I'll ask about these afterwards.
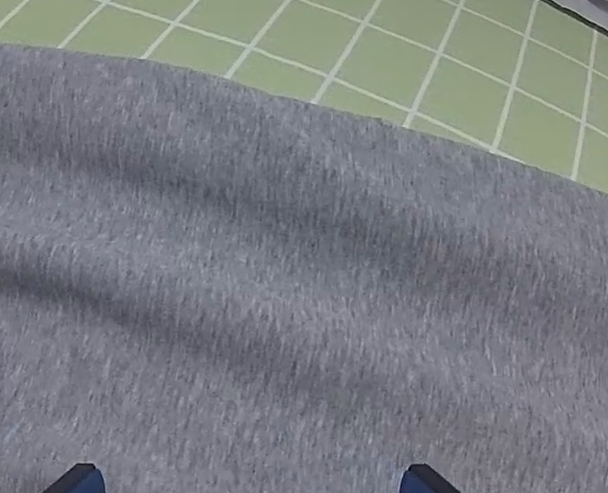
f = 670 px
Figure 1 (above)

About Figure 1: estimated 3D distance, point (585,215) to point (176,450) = 7.0 inches
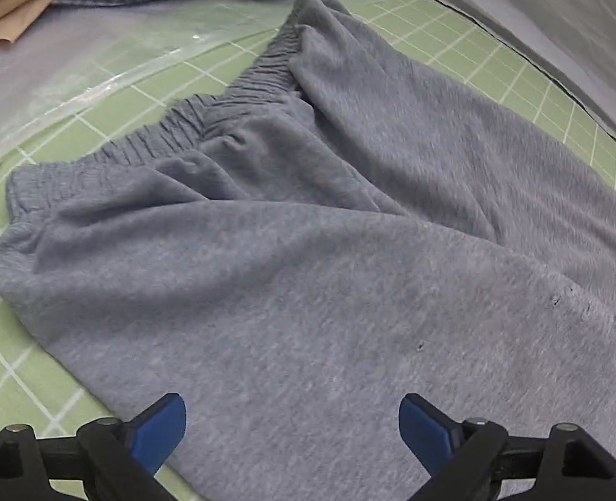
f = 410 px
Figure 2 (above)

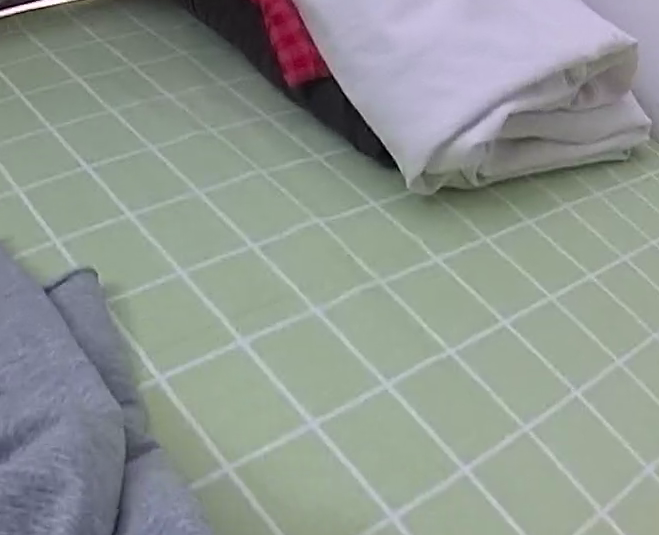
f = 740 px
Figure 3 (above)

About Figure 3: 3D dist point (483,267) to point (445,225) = 1.3 inches
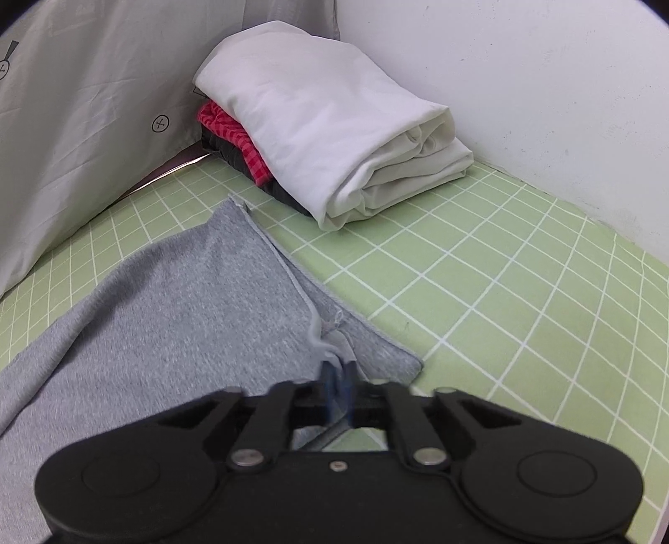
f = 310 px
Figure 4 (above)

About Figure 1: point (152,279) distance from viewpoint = 7.8 inches
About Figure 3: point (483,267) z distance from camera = 14.2 inches
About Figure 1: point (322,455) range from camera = 7.3 inches
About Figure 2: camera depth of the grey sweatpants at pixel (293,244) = 8.3 inches
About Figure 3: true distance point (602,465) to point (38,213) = 10.7 inches
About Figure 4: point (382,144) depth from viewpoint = 8.9 inches
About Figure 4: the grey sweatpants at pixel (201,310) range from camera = 8.4 inches
